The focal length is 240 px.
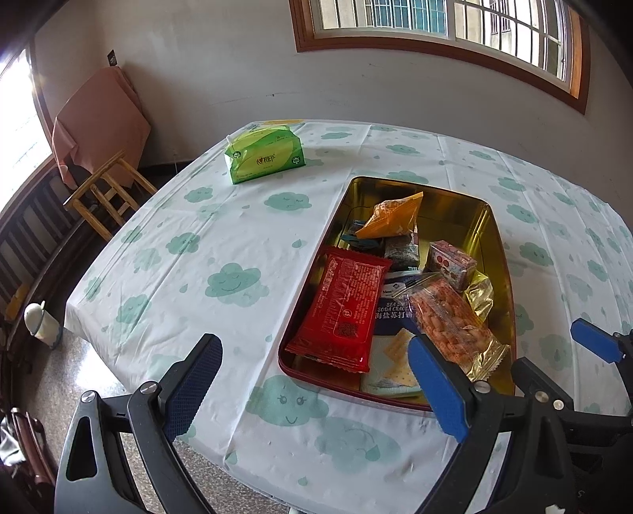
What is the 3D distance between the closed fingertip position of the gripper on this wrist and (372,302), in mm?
74

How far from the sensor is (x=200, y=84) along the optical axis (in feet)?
3.774

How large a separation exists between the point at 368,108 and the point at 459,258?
3.777ft

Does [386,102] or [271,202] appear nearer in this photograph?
[271,202]

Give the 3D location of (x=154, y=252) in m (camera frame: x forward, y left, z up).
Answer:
(0.315, 0.246, 0.025)

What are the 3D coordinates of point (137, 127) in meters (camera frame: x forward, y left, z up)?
(1.389, 1.498, 1.200)

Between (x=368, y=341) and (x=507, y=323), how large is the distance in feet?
0.394

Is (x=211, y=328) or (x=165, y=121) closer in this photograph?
(x=211, y=328)

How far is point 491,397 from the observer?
57 millimetres

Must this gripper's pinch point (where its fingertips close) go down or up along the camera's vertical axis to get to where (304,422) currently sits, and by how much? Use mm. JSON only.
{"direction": "down", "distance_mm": 87}

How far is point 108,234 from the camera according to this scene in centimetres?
74.7

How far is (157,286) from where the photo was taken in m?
0.272

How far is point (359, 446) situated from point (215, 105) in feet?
5.921

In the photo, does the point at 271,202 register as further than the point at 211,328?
Yes

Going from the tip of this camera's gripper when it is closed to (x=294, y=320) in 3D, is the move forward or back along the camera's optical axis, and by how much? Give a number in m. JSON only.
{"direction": "forward", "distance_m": 0.041}

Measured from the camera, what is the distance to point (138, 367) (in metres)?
0.201

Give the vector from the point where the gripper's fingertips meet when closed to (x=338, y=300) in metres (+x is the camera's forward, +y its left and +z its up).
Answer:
(0.061, -0.018, 0.010)

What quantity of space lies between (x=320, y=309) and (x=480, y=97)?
1.251 m

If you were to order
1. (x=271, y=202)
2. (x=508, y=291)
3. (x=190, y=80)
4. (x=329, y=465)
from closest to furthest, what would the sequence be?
(x=329, y=465)
(x=508, y=291)
(x=271, y=202)
(x=190, y=80)

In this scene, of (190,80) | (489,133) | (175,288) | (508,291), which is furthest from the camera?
(190,80)

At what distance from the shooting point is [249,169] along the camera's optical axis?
37.9 cm

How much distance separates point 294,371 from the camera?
14.8 centimetres

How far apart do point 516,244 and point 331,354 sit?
29.5 centimetres

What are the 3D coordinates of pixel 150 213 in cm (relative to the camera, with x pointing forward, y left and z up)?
(38.9, 32.2, 10.8)

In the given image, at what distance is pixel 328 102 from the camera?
106.6cm

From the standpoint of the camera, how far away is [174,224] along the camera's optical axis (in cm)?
35.2

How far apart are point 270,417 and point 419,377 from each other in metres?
0.134
